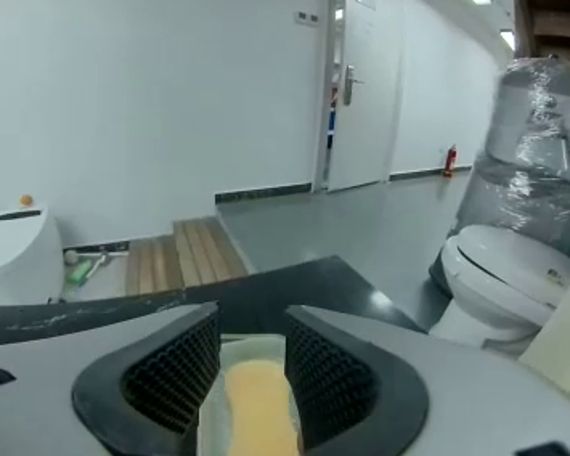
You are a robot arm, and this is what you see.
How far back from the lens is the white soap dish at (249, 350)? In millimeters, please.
200
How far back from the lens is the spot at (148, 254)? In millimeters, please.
1550
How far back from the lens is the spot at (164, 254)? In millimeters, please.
1580
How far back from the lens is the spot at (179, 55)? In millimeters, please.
1220
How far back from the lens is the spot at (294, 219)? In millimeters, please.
1825
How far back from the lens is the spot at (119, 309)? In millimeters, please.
238
